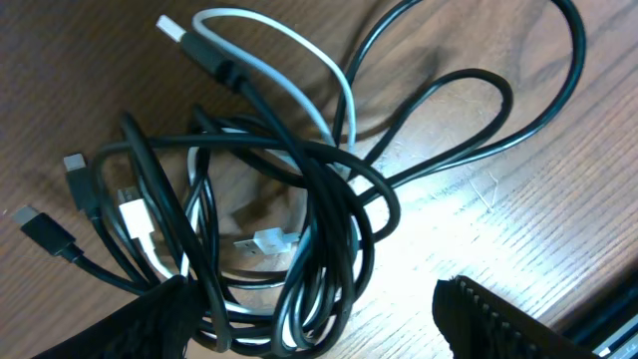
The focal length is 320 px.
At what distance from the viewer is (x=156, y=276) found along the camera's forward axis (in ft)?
0.510

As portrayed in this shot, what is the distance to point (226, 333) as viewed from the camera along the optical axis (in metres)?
0.115

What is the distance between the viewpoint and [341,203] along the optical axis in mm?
113

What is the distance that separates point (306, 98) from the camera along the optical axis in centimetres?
15.9

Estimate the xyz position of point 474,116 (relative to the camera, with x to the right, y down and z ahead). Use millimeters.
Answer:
(85, -35, 179)

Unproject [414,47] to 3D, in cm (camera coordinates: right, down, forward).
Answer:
(4.8, -6.8, 16.6)

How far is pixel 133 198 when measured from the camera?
0.155 meters

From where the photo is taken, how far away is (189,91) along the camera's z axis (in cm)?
15.9

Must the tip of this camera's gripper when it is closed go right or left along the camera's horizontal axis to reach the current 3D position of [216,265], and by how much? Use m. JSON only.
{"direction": "left", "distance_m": 0.055}

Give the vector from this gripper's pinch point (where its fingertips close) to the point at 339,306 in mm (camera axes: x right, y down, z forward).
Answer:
(8, 13, 25)

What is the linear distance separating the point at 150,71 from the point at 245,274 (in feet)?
0.388

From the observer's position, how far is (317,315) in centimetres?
12.1

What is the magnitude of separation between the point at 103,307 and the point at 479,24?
257 millimetres

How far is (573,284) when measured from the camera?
217 millimetres

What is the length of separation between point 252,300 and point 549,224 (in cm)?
19.0

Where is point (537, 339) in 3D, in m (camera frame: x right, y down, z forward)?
(0.042, 0.031, 0.063)

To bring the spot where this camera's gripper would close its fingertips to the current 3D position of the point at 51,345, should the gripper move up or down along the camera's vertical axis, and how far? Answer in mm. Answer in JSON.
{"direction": "down", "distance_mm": 61}

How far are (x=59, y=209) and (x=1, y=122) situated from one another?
0.048 m

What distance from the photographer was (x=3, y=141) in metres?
0.155

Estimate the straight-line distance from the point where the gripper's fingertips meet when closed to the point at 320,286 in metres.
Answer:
0.022

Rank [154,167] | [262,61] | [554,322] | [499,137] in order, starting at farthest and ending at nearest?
[554,322], [499,137], [262,61], [154,167]

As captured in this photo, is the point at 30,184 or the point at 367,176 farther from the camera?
the point at 30,184

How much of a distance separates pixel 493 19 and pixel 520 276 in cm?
15.8

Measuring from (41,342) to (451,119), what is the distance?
0.863 feet

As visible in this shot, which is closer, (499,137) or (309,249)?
(309,249)

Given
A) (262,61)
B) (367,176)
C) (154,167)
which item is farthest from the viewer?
(262,61)

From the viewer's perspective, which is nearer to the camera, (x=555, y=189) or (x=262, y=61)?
(x=262, y=61)
